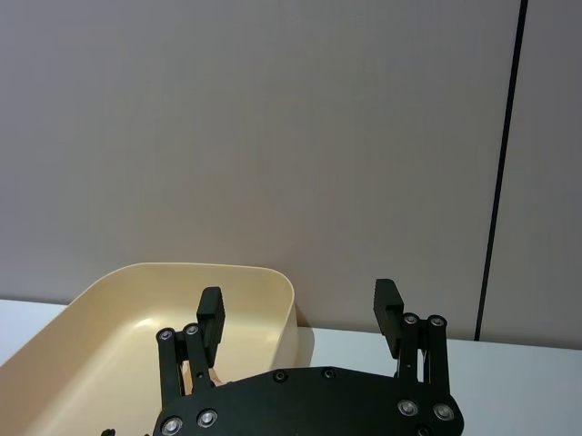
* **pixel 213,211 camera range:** 37.2 centimetres.
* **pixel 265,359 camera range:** 38.4 centimetres.
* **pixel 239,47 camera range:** 28.5 centimetres.
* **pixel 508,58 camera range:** 25.0 centimetres.
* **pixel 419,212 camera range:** 32.1 centimetres.
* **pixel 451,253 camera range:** 33.5 centimetres.
